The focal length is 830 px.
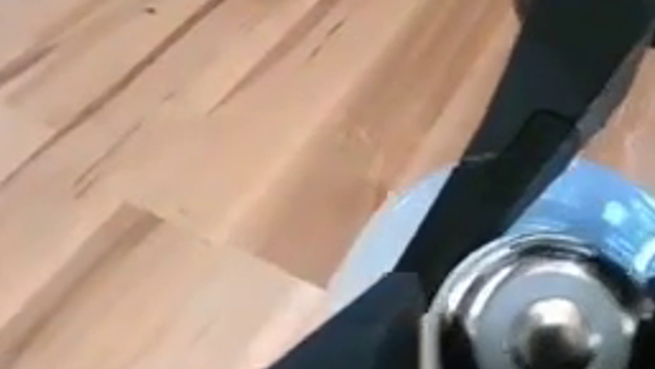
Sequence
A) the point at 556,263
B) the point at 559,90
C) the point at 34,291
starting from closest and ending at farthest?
the point at 556,263 → the point at 559,90 → the point at 34,291

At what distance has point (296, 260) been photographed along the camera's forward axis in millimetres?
346

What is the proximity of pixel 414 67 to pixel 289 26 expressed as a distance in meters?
0.07

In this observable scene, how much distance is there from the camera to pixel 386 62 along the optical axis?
0.43m

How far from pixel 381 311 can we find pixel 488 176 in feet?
0.16

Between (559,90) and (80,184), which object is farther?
(80,184)

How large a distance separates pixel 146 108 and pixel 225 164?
4.8cm

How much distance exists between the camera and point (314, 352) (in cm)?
8.1

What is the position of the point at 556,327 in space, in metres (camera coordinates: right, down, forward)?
(0.029, 0.018, 0.100)

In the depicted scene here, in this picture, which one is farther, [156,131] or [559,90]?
[156,131]

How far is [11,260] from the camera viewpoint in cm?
33.2

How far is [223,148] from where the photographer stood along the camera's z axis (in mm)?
379

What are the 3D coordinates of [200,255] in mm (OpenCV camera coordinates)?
(-50, 29, 342)

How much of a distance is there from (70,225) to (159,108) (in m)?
0.07

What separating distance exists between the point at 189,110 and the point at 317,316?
121 mm

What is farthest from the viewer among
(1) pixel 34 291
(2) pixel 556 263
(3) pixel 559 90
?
(1) pixel 34 291

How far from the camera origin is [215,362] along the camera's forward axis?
12.42 inches

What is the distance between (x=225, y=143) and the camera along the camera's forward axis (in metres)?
0.38

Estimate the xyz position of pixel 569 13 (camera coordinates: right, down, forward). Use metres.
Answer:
(0.041, -0.029, 0.136)

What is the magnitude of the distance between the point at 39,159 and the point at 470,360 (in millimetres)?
296

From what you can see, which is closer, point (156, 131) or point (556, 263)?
point (556, 263)

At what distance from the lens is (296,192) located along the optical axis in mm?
368

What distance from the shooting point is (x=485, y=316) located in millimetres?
103
